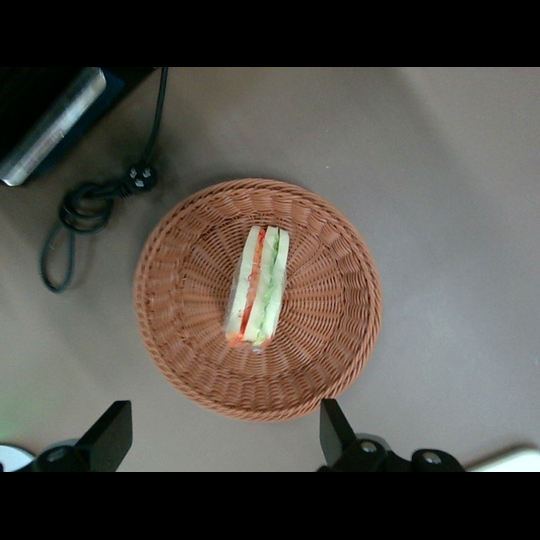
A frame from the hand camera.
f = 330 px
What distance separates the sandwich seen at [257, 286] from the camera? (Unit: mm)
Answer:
About 341 millimeters
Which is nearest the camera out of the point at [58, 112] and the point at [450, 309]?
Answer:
The point at [58, 112]
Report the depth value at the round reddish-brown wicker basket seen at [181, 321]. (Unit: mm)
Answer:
About 440 millimeters
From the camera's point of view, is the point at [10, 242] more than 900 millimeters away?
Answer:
No
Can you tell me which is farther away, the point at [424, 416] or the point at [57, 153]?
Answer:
The point at [424, 416]
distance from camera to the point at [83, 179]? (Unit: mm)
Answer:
About 429 millimeters
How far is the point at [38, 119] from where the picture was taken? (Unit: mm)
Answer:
About 328 millimeters
